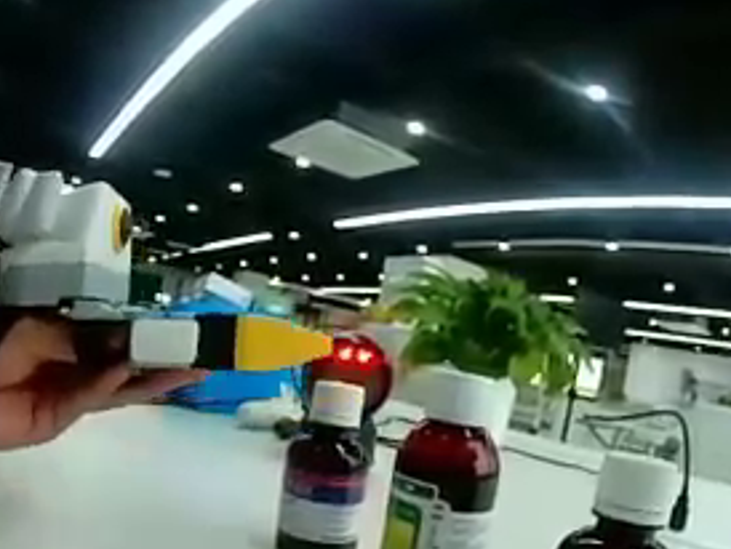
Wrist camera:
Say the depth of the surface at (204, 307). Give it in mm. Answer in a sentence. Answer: The surface at (204, 307) sits 768 millimeters from the camera.
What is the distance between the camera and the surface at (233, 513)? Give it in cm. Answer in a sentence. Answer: The surface at (233, 513) is at a depth of 35 centimeters.
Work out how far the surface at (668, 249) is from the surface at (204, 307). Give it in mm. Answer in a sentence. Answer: The vector from the surface at (668, 249) to the surface at (204, 307) has a length of 4818 millimeters.
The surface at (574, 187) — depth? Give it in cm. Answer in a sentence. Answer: The range from the camera to the surface at (574, 187) is 444 centimeters.
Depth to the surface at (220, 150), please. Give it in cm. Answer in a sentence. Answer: From where the picture was taken, the surface at (220, 150) is about 533 centimeters away.
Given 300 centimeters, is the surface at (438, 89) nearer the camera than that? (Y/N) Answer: N
